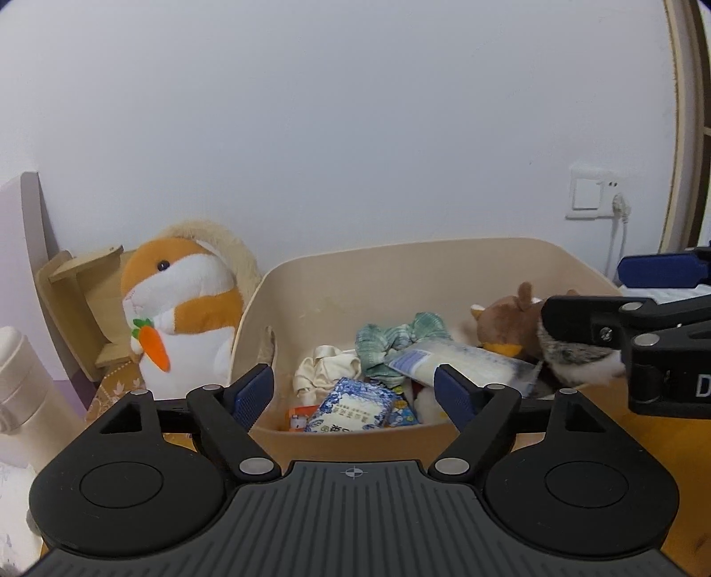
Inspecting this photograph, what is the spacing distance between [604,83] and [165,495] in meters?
0.67

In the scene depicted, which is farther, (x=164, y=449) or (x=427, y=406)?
(x=427, y=406)

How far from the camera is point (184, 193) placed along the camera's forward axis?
35.4 centimetres

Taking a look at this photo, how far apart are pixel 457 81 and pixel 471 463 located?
16.68 inches

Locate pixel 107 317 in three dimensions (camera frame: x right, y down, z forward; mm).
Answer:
(-348, 38, 370)

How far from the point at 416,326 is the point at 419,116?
25.0 centimetres

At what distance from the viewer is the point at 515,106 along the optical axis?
36.5 centimetres

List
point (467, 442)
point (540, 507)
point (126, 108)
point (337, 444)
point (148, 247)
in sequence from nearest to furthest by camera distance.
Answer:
point (540, 507), point (467, 442), point (337, 444), point (148, 247), point (126, 108)

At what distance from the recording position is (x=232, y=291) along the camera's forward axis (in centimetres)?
27.9

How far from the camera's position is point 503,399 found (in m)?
0.09

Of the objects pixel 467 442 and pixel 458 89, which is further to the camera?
pixel 458 89

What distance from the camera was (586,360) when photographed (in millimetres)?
147

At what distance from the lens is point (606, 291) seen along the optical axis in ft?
0.75

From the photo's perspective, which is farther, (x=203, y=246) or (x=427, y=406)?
(x=203, y=246)

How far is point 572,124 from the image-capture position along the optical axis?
386 mm

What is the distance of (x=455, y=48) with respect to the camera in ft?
1.04

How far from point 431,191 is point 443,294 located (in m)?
0.15

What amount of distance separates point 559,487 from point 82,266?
45.7cm

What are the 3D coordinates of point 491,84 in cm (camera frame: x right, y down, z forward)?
(17.8, -27.0, 34.7)

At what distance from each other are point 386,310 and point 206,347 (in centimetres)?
18.6

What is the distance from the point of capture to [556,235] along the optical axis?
1.561 ft

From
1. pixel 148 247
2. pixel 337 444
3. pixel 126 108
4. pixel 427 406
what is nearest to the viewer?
pixel 337 444

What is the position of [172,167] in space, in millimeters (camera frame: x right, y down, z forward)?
(-220, -147, 336)
